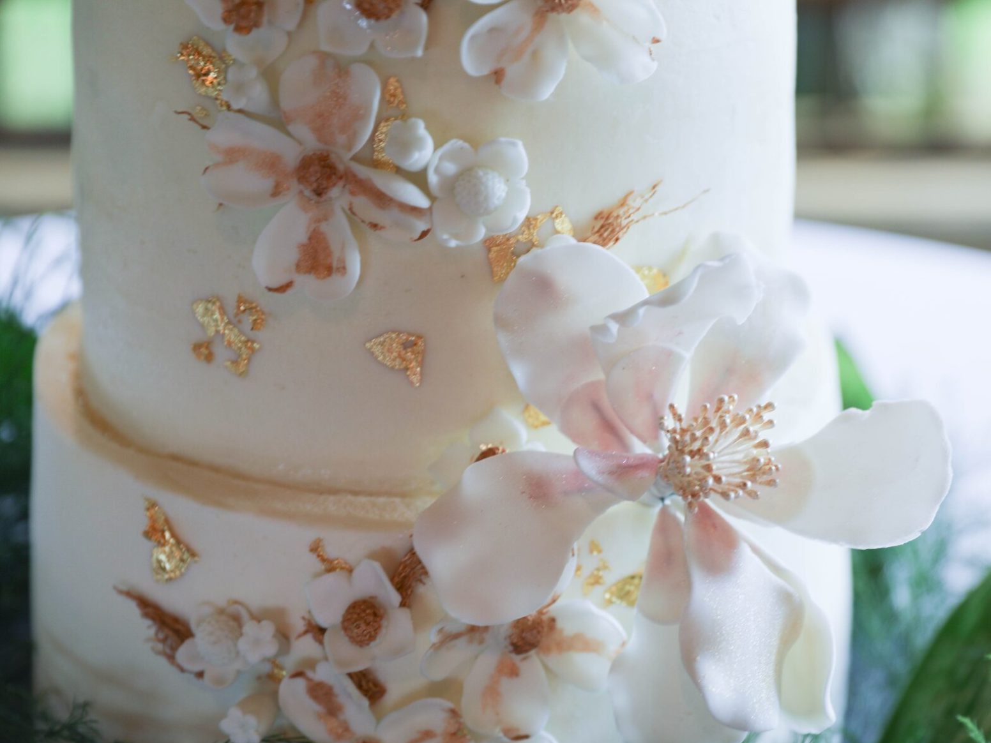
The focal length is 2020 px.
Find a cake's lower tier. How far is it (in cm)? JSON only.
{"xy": [267, 581], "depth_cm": 48.9}
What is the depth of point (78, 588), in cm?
52.0
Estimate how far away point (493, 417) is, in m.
0.47
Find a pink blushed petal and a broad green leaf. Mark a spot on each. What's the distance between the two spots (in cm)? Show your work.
Pink blushed petal: pixel (737, 626), depth ≈ 45.9 cm
Broad green leaf: pixel (961, 666), depth ≈ 59.1 cm
Gap across the image ≈ 7.5 cm
Depth gap = 59.1 - 45.9 = 13.2 cm
Total distance = √(gap across the image² + depth gap²) = √(7.5² + 13.2²) = 15.2 cm
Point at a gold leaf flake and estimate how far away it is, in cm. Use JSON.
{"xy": [523, 240], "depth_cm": 47.0}
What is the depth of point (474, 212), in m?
0.45
